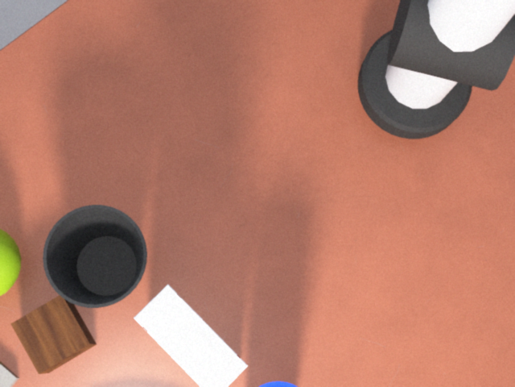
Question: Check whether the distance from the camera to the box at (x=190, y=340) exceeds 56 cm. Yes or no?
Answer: Yes.

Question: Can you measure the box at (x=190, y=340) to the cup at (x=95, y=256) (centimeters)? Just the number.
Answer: 21.9

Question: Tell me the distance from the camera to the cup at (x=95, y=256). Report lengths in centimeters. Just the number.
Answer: 88.9

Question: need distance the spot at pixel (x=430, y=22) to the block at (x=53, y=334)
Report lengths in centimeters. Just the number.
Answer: 43.2

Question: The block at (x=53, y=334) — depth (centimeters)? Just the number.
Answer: 82.6

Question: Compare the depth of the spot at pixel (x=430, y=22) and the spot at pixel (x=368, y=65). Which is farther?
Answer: spot at pixel (x=368, y=65)

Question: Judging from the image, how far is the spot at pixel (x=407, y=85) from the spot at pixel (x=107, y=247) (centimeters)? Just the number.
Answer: 33.0

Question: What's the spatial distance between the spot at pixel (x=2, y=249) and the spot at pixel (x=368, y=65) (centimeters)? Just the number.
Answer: 39.7

